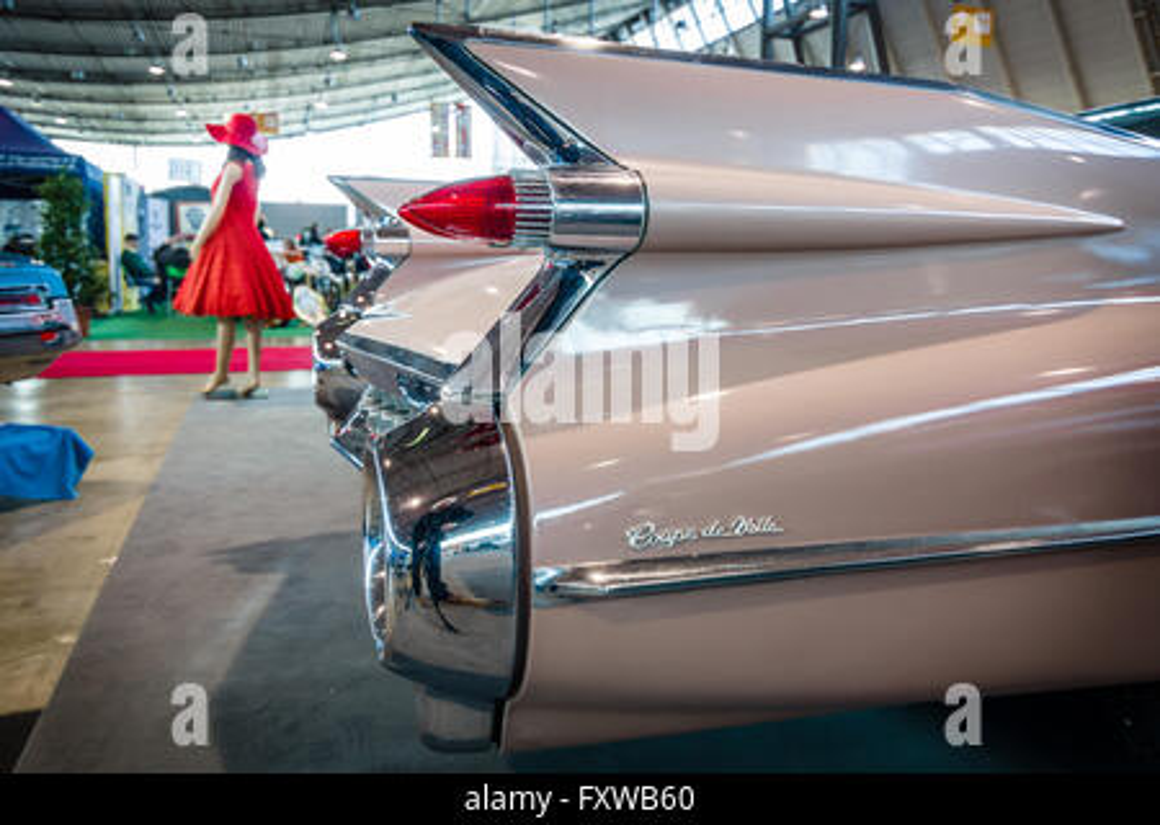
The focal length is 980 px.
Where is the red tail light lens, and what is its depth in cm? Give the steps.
Position in the image: (467, 210)
Opposite edges: (400, 215), (516, 207)
Size in the image = sqrt((516 - 400)^2 + (215 - 207)^2) = 116 px
Actual size ≈ 14.5 cm
Distance from the camera = focal length * actual size / size in the image = 980 * 14.5 / 116 = 122.5 cm
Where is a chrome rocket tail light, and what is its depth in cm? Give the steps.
Position in the image: (540, 210)
Opposite edges: (400, 210), (643, 207)
Size in the image = sqrt((643 - 400)^2 + (210 - 207)^2) = 243 px
Actual size ≈ 29.0 cm
Distance from the camera = focal length * actual size / size in the image = 980 * 29.0 / 243 = 117.0 cm
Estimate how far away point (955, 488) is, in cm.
122.1
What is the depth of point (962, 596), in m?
1.245
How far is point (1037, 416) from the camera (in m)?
1.238
